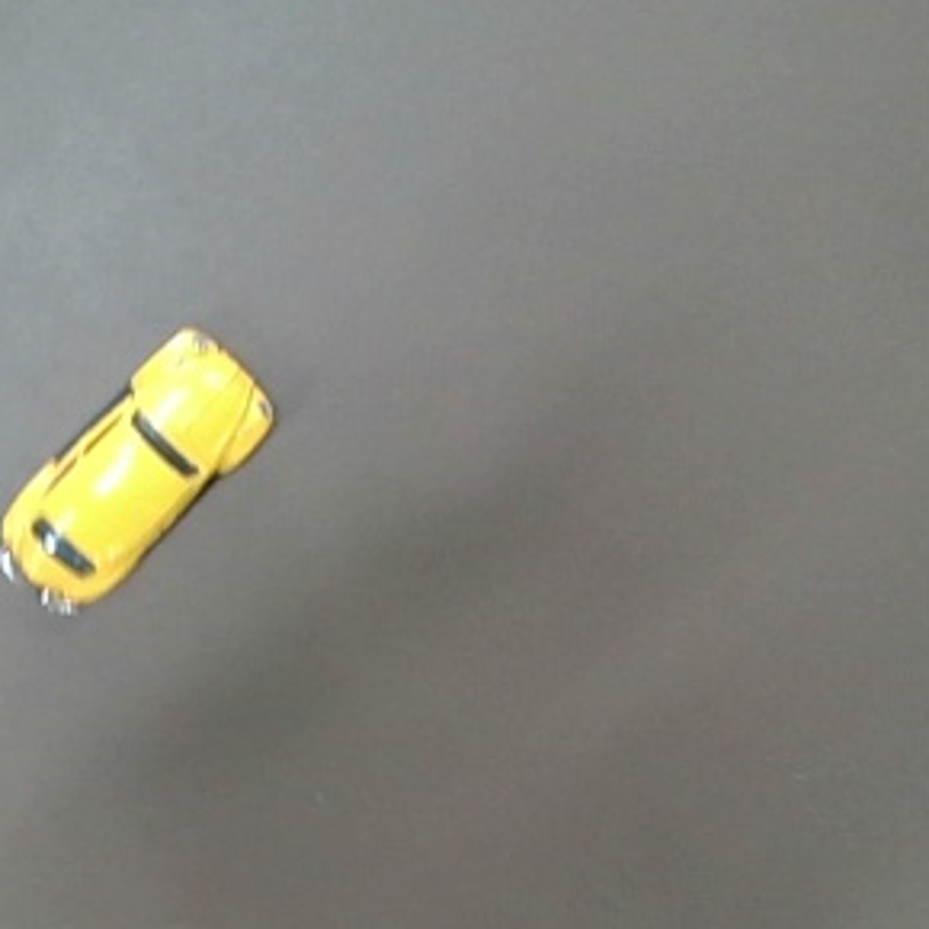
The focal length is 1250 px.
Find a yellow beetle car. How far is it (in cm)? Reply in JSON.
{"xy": [190, 414], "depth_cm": 42.8}
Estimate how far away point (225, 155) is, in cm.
43.4
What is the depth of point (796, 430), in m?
0.484
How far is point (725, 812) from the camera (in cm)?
51.6
